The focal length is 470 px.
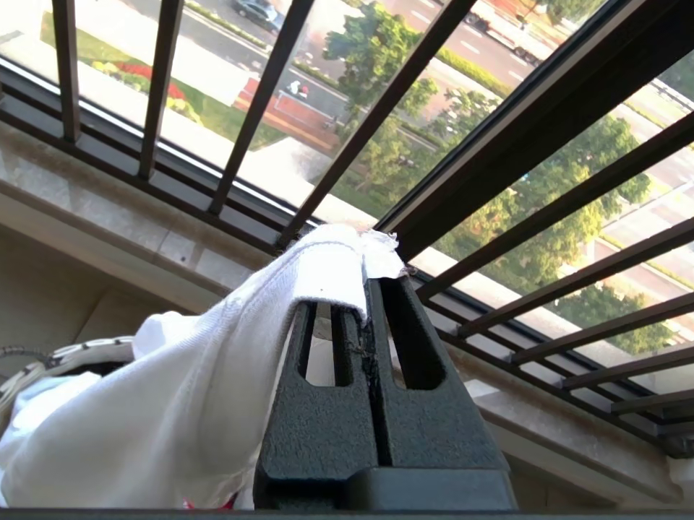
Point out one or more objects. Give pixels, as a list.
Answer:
- T-shirt (188, 404)

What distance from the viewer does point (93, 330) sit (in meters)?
0.730

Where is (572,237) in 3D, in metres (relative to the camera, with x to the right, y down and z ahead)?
(0.287, -0.029, 0.617)

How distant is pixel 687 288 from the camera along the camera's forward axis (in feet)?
2.128

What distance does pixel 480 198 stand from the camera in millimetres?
563

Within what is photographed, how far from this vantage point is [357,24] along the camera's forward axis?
0.428 metres

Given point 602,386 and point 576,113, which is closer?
point 576,113

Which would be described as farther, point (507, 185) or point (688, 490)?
point (688, 490)

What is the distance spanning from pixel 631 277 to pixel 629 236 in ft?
0.311

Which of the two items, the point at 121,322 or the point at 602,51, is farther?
the point at 121,322

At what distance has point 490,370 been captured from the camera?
2.666ft

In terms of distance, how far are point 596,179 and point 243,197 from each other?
42.0 cm

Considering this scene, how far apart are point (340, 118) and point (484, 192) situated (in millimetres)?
188

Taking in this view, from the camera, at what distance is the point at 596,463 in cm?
84.4

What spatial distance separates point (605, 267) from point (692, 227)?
0.343ft

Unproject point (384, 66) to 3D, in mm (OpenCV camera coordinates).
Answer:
(35, -189, 458)

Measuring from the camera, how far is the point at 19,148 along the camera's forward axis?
588mm

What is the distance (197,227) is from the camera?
0.656 meters
